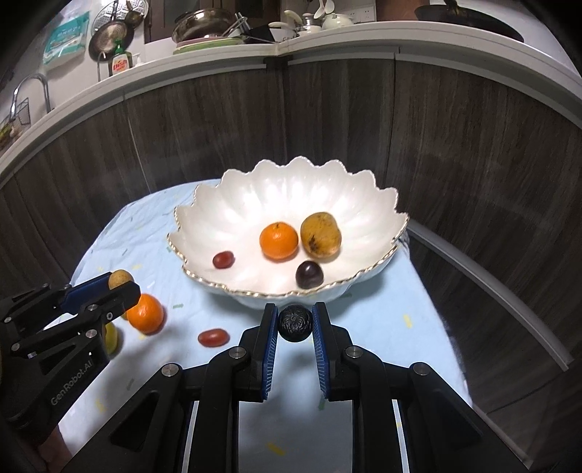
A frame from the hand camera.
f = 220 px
The surface at (364, 89) vs the surface at (458, 160): is the first one farther from the camera? Write 1 for yes and 0 for no.
1
Who's closer to the camera, the surface at (159, 245) or the surface at (355, 343)? Use a full sentence.
Looking at the surface at (159, 245) and the surface at (355, 343), what sits nearer the lens is the surface at (355, 343).
How much distance lies between the surface at (159, 245) and the surface at (355, 343), point to point, in metres? Use a full sentence.
In the real scene, the surface at (159, 245) and the surface at (355, 343) are separated by 0.32 m, point to point.
Looking at this photo, what's the depth of the surface at (325, 95), in metres? Use a full sentence.
In camera coordinates, the surface at (325, 95) has a depth of 0.44 m.
Estimate the true distance between the surface at (325, 95) and the surface at (458, 160). (Unit: metres) Use a full sentence.
The real-world distance between the surface at (325, 95) and the surface at (458, 160) is approximately 0.34 m.
The surface at (373, 309) is how far from the camera, in metres? Tell me briefly.
The surface at (373, 309) sits 0.22 m from the camera.
How far apart are the surface at (373, 309) and the surface at (243, 202) in real space, point to point, in metres? Use a full sentence.
Measured in 3D, the distance from the surface at (373, 309) to the surface at (243, 202) is 0.25 m.
